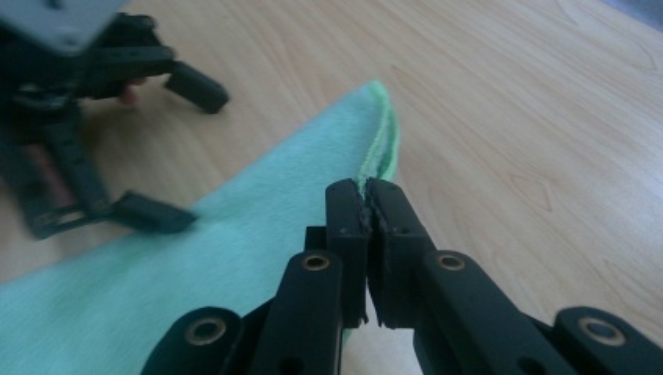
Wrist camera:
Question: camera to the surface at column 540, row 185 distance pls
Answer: 219 millimeters

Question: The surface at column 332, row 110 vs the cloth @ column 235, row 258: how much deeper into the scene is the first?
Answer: 54 millimeters

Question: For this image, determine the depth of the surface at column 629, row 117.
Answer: 246 millimeters

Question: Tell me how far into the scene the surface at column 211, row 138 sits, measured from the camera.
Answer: 243 millimeters

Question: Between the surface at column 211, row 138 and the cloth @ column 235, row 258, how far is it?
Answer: 95 millimeters

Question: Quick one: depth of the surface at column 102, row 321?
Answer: 177 millimeters

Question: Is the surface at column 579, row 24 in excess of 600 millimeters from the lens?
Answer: no

